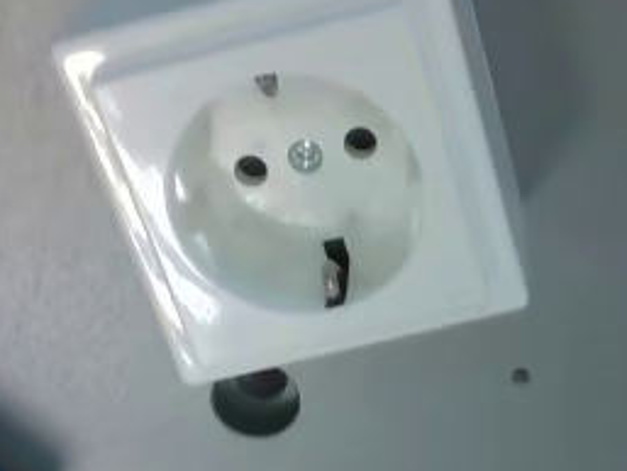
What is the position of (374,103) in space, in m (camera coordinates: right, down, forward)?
(0.010, -0.020, 0.233)

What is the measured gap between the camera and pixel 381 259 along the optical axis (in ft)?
0.771

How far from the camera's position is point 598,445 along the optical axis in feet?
0.969

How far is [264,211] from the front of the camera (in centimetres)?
24.4

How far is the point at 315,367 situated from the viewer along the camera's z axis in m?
0.293

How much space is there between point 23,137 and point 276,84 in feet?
0.232

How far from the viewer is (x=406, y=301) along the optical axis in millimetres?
231

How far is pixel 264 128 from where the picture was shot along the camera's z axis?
0.236m

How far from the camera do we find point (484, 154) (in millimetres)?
222

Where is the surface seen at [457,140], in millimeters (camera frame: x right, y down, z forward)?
(21, -14, 220)

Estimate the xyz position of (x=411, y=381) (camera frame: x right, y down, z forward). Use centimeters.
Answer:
(1.9, 2.9, 29.3)

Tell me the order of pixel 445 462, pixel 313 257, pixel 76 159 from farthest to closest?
1. pixel 445 462
2. pixel 76 159
3. pixel 313 257

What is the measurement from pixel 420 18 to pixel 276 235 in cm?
4.8

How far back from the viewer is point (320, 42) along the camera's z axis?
21.6cm

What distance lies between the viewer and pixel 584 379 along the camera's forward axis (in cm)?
28.9

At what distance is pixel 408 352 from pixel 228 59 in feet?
0.298

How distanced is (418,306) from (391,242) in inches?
0.44

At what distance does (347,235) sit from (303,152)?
15 millimetres

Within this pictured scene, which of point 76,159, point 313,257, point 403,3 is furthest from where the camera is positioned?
point 76,159

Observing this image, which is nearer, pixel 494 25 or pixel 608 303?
pixel 494 25

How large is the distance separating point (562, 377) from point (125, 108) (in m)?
0.111

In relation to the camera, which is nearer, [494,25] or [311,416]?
[494,25]
